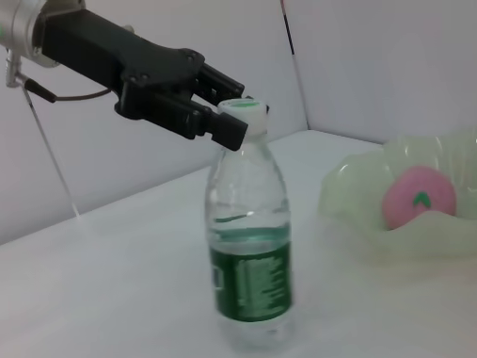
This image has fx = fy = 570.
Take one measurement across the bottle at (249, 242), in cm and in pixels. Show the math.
Physical size ≈ 18.5 cm
Opposite edges: (241, 99), (255, 348)
Size in pixels = √((255 - 241)² + (348 - 99)²) = 249 px
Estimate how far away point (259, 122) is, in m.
0.374
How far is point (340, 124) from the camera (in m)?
0.859
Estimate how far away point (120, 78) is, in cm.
35.4
